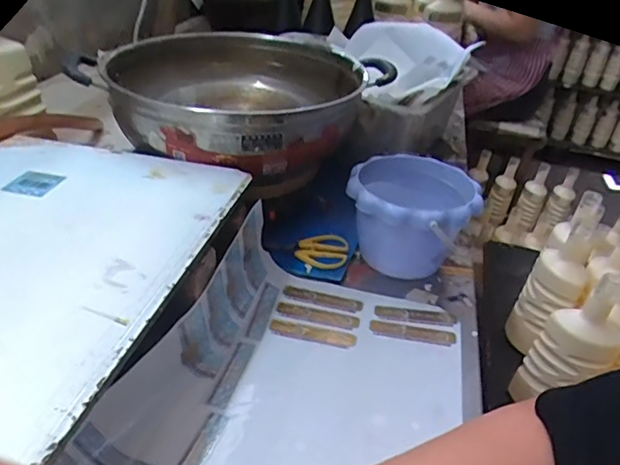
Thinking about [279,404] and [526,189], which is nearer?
[279,404]

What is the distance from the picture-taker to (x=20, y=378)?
0.332m

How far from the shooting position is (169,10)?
3.783ft

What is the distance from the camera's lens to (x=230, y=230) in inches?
20.37

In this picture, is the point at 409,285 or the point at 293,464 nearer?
the point at 293,464

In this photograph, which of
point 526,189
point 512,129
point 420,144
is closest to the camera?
point 420,144

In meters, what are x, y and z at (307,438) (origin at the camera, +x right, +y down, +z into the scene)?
(-0.002, 0.177, 0.452)

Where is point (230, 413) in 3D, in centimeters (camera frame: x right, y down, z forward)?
(-7.2, 16.2, 47.2)

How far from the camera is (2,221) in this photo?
1.557ft

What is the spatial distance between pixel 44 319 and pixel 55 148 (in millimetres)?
279

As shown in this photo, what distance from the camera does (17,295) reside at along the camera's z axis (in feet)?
1.278

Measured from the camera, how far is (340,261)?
2.162 feet

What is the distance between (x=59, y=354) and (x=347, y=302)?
0.336 m

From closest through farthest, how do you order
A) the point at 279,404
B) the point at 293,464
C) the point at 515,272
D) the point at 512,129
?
the point at 293,464
the point at 279,404
the point at 515,272
the point at 512,129

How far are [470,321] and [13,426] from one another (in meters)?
0.465

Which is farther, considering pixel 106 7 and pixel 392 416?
pixel 106 7

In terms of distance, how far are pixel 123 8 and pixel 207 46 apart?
50.9cm

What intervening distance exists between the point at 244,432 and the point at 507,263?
0.920m

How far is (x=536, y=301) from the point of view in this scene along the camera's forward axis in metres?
0.891

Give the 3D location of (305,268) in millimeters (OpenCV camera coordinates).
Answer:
(-6, 45, 656)

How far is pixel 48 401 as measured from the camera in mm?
322

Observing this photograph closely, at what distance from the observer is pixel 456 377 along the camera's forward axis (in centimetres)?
53.2

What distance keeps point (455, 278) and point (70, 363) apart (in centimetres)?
47.4
